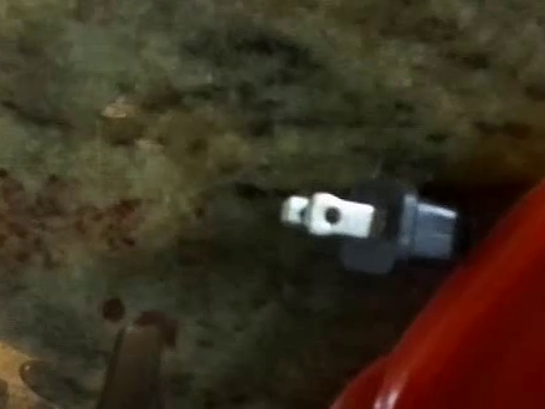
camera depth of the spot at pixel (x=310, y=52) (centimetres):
19.3
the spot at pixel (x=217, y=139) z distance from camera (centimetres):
19.8
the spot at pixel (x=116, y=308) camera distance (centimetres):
20.8
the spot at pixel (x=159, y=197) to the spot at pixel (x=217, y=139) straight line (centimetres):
1.8
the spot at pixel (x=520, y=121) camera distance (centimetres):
20.0
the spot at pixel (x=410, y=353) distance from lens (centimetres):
18.8
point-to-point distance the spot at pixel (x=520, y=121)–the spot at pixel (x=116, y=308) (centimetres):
9.9
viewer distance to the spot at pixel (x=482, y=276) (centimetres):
18.5
